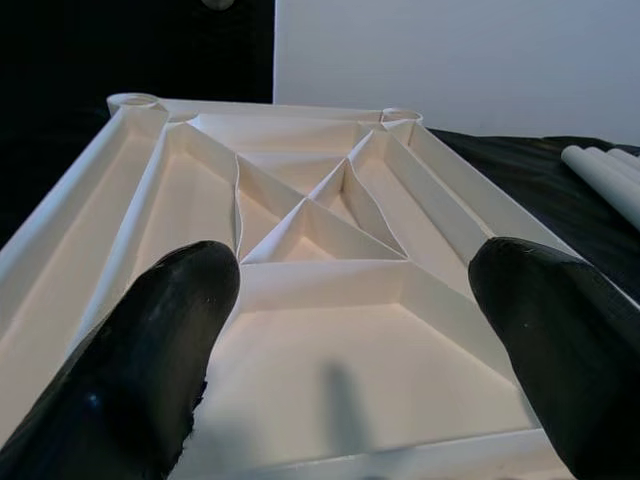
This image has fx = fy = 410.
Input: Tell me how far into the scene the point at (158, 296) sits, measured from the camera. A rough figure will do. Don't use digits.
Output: sixty-eight millimetres
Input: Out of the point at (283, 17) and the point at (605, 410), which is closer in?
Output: the point at (605, 410)
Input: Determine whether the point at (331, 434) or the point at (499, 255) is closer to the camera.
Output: the point at (499, 255)
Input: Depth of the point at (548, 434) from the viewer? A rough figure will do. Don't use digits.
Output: seventy-four millimetres
